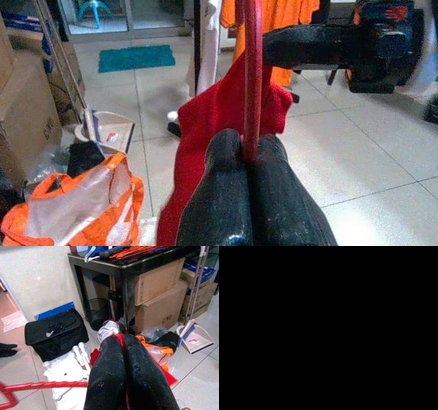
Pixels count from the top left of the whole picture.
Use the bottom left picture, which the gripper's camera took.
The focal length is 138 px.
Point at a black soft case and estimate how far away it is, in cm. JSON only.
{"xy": [56, 332], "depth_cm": 106.7}
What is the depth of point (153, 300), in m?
0.92
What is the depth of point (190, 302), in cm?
102.0
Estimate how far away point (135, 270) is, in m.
0.74
